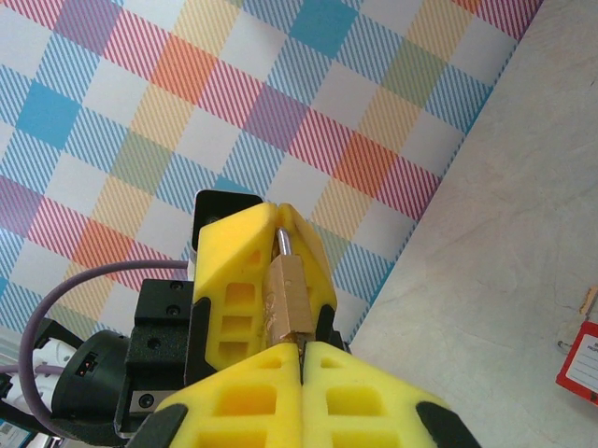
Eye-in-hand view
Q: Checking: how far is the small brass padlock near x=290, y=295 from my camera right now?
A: About 9.9cm
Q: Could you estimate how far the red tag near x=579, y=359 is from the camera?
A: About 22.6cm
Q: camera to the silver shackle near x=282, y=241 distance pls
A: About 11.6cm
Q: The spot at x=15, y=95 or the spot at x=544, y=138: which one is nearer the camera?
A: The spot at x=544, y=138
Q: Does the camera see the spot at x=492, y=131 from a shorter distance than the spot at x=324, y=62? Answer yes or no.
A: Yes
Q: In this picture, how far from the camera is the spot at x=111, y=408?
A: About 20.7cm
